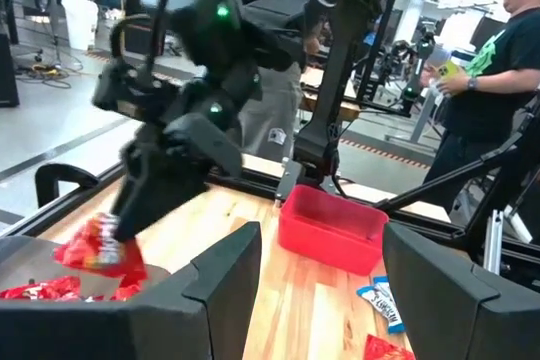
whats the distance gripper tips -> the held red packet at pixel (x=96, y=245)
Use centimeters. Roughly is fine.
Around 22 cm.
